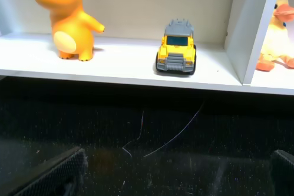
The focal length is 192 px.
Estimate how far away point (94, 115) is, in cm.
36.3
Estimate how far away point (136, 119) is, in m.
0.358
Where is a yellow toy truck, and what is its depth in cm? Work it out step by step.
Pixel: (177, 47)
Edges: (161, 44), (195, 48)
Apparent size = √((195 - 161)² + (48 - 44)²) = 34 px
True size ≈ 5.4 cm
Distance = focal length × true size / apparent size = 192 × 5.4 / 34 = 30.5 cm
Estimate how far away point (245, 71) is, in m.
0.287
